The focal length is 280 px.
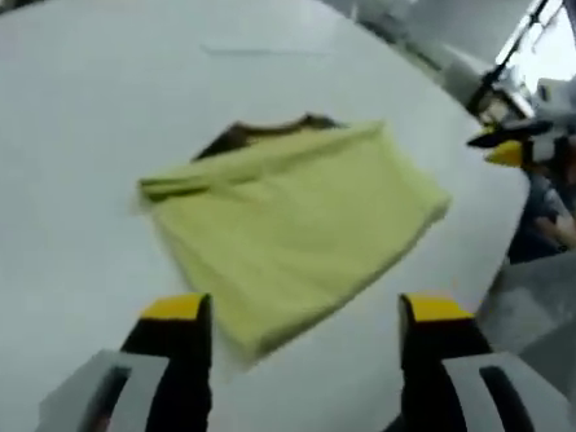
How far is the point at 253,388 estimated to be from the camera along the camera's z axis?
6.96 inches

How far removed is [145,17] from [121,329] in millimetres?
632

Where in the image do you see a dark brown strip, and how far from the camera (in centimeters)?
(268, 131), 33.0 centimeters

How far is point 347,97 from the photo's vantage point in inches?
18.29

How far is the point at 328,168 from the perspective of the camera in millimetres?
327

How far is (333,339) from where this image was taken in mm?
218

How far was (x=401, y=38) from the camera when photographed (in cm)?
269.2

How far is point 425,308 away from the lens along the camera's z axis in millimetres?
92

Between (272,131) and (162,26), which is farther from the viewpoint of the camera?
(162,26)

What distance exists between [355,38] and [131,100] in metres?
0.756

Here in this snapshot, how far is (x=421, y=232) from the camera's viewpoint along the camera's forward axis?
318mm

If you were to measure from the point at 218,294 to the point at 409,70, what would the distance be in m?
0.851

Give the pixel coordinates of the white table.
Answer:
(34, 139)

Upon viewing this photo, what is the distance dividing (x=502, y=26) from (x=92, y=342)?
5.177m

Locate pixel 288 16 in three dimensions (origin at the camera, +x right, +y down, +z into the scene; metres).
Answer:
(-0.008, -0.607, 0.683)

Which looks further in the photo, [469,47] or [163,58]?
[469,47]

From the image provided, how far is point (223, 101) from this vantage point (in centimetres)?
34.8

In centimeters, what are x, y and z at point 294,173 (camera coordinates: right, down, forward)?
(0.7, -4.7, 30.4)

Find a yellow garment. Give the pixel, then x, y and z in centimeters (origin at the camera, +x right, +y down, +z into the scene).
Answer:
[293, 220], at (0.5, 0.4, 26.9)

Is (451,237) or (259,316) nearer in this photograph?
(259,316)
